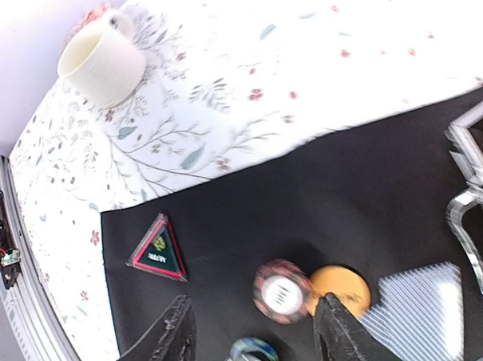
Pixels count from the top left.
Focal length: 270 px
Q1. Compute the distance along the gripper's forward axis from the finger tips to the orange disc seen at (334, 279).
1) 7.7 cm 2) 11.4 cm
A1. 1)

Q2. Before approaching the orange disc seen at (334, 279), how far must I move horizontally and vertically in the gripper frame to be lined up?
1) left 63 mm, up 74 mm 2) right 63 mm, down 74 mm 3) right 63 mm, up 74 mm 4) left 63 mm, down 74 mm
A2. 2)

